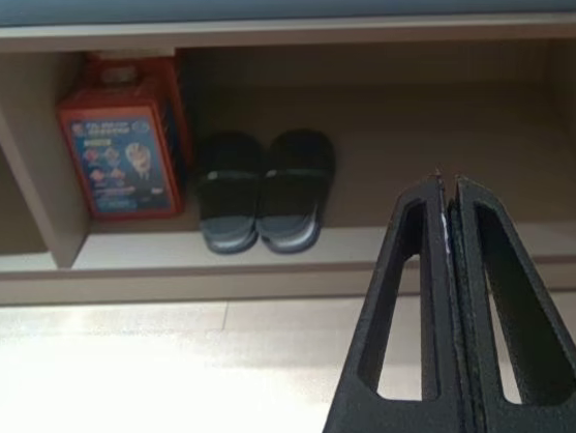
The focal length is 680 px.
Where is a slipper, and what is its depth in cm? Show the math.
Pixel: (300, 156)
Opposite edges: (262, 185), (326, 197)
Size in the image = sqrt((326 - 262)^2 + (197 - 185)^2) = 65 px
Physical size: about 10.0 cm
Depth = focal length * physical size / size in the image = 680 * 10.0 / 65 = 104.6 cm
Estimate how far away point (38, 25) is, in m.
0.736
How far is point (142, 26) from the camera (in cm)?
74.1
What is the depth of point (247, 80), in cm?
131.5
